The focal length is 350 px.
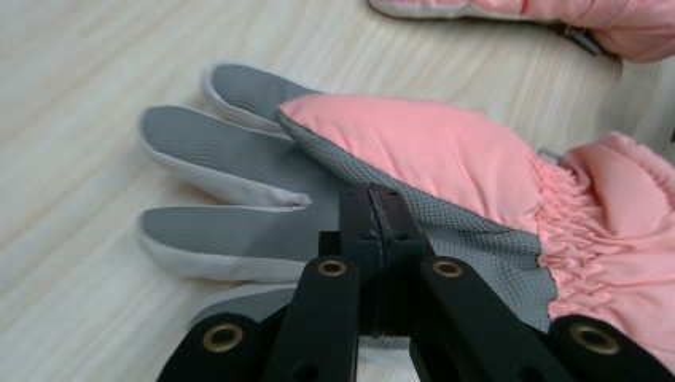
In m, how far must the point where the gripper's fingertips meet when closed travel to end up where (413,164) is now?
0.035

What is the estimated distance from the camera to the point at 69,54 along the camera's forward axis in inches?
6.46

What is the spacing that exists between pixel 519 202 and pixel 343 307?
0.107 meters

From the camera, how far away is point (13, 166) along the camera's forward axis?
0.464 feet

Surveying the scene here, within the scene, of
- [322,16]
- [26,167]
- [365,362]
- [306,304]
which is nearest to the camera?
[306,304]

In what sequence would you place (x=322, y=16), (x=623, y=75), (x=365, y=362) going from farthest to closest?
(x=623, y=75) → (x=322, y=16) → (x=365, y=362)

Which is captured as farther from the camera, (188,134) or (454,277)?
(188,134)

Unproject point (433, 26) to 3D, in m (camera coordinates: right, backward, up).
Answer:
(0.059, -0.212, 0.102)

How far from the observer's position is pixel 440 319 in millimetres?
62

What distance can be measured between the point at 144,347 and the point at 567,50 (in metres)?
0.283

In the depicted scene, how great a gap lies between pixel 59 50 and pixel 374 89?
0.510ft

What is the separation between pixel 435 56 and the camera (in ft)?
0.664

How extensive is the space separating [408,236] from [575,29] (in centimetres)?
22.5

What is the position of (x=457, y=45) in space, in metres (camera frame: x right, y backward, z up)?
(0.073, -0.209, 0.089)

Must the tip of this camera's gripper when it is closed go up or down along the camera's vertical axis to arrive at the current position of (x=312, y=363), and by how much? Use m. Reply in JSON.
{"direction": "down", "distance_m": 0.017}

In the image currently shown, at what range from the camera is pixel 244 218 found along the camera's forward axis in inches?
4.85

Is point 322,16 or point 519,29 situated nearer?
point 322,16

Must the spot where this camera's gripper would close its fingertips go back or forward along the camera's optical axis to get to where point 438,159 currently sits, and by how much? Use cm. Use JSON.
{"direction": "forward", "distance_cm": 3.3}

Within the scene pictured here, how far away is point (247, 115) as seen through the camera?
15.3 cm

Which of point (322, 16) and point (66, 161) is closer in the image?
point (66, 161)

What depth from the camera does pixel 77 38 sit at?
0.551 ft

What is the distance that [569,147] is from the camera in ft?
0.634

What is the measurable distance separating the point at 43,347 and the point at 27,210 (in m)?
0.054

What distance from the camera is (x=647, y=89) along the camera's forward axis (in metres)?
0.221

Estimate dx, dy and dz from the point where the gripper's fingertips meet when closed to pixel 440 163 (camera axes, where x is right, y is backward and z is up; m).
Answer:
(0.033, -0.032, 0.019)

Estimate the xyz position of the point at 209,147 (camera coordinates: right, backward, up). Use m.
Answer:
(-0.049, -0.131, 0.017)

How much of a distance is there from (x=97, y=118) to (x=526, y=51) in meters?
0.242
